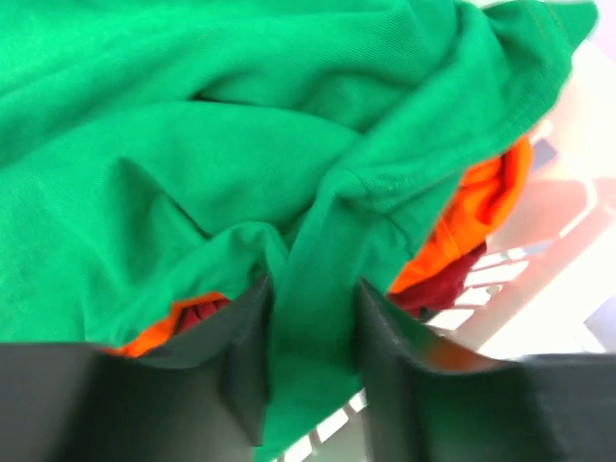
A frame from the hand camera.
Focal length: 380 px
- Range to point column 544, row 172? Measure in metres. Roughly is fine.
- 0.22 metres
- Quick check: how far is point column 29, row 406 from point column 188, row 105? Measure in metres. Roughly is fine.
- 0.12 metres
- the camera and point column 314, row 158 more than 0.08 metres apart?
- Yes
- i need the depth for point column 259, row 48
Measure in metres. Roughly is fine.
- 0.13 metres
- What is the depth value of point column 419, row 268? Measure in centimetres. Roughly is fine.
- 18 centimetres
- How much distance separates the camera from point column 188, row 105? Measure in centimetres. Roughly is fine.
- 13 centimetres
